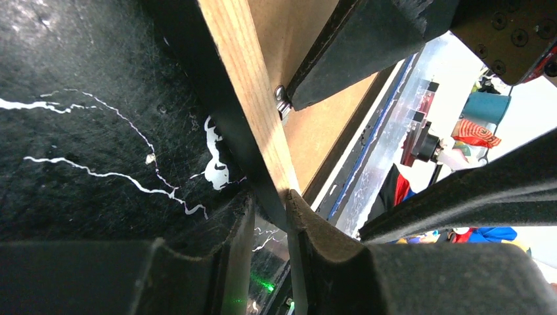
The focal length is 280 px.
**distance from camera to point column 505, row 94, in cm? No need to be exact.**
around 230 cm

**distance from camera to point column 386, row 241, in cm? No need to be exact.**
around 9 cm

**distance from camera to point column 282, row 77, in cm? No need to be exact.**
around 12 cm

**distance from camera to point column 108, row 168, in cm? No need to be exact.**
around 8 cm

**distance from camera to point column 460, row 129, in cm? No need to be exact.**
around 223 cm

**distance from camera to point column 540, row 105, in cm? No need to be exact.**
around 214 cm

